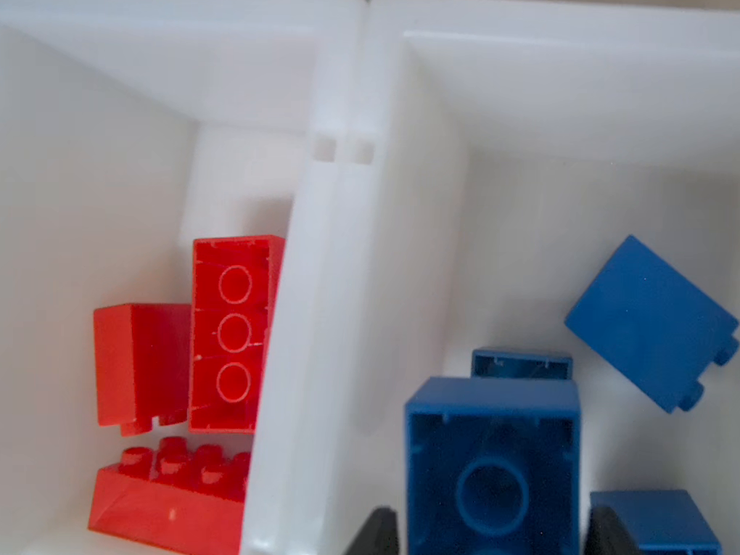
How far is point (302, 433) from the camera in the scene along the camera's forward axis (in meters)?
0.118

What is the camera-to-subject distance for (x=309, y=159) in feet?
0.398

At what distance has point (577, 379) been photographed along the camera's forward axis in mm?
161

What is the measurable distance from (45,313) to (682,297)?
20.0 cm

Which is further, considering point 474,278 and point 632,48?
point 474,278

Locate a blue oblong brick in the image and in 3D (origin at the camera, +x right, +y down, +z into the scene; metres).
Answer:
(494,528), at (0.022, 0.041, 0.084)

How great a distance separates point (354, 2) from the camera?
0.119m

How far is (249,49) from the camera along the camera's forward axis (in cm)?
14.2

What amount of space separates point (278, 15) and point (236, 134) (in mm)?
101

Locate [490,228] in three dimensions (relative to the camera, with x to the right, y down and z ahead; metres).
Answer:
(0.045, -0.017, 0.176)

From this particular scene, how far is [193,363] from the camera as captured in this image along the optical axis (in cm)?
19.4

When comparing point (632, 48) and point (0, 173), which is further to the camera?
point (0, 173)

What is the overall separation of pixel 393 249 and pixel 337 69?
1.65 inches

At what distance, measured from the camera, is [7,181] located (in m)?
0.174

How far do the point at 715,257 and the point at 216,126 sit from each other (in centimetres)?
20.4

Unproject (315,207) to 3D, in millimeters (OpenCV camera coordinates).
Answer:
(-11, -15, 120)

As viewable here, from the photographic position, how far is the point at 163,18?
0.465ft

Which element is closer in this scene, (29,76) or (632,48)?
(632,48)
